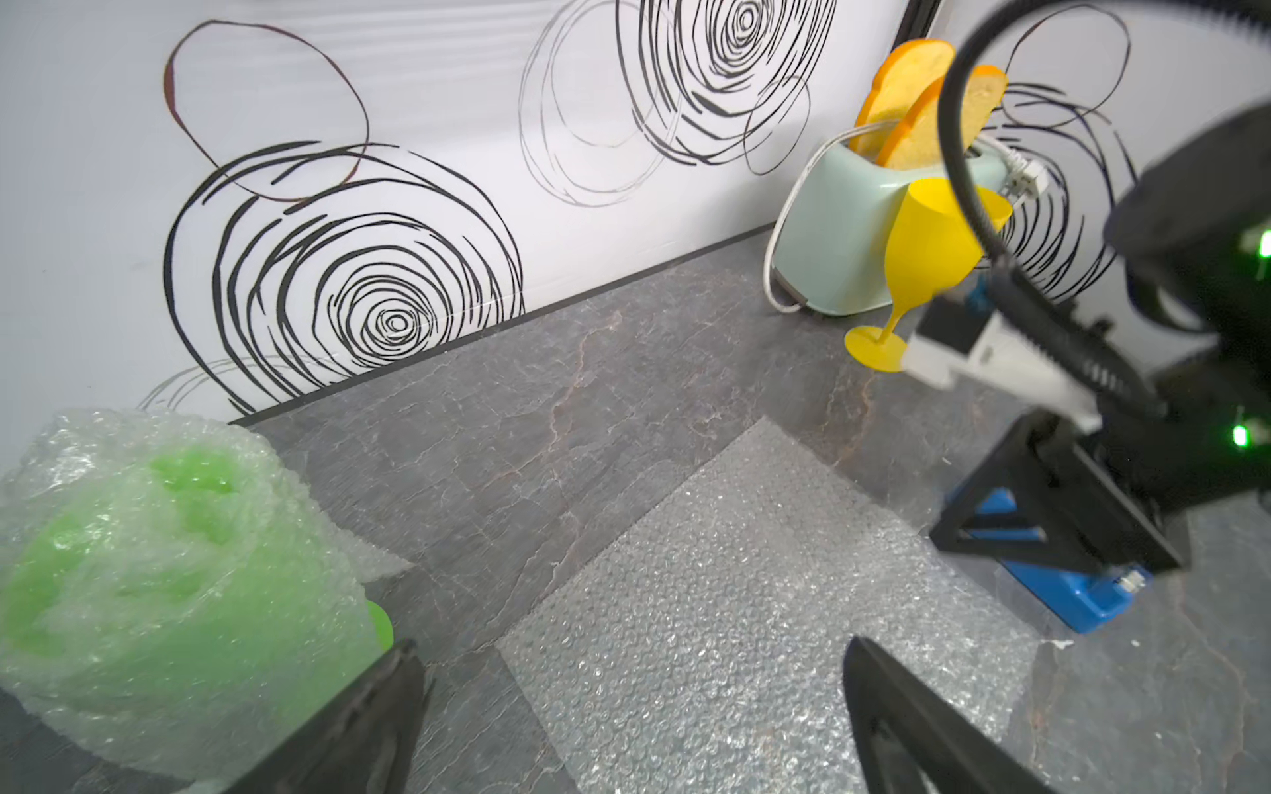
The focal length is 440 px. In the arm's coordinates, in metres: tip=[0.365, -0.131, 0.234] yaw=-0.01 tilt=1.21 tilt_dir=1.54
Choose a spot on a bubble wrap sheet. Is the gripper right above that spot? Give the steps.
Bubble wrap sheet: pixel (677, 660)
Going straight down, the gripper lands at: (610, 769)
Offset right in the picture ≈ 0.044 m
Offset up in the picture ≈ 0.056 m
Picture right, in the arm's axes = (cos(yaw), sin(yaw)) = (cos(-0.01), sin(-0.01)) = (1.000, -0.010)
Picture up, in the arm's axes = (-sin(yaw), cos(yaw)) = (0.010, 1.000)
Move = offset right * picture right + offset up * picture up = 0.044 * (1.000, -0.010) + 0.056 * (0.010, 1.000) = (0.045, 0.056) m
New position = tip + move = (0.365, -0.131) + (0.045, 0.056) = (0.410, -0.075) m
Length of the move = sqrt(0.045^2 + 0.056^2) = 0.072 m
Lined up (within 0.02 m)? 0.072 >= 0.02, so no
